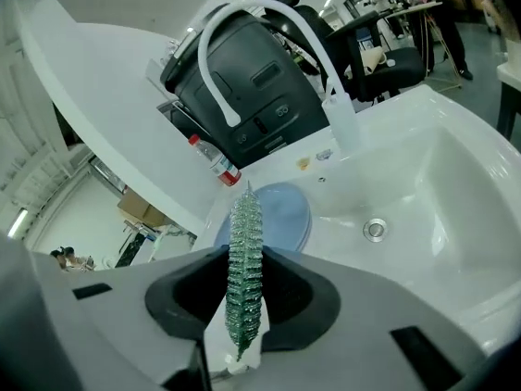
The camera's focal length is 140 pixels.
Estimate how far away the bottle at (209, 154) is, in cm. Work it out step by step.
Actual size ~ 19.0 cm
Opposite edges: (192, 136), (236, 182)
Apparent size = sqrt((236 - 192)**2 + (182 - 136)**2) = 64 px
Distance = focal length * actual size / apparent size = 140 * 19.0 / 64 = 41.6 cm
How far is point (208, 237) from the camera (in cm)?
38.9
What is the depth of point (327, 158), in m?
0.300
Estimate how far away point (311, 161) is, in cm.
32.9
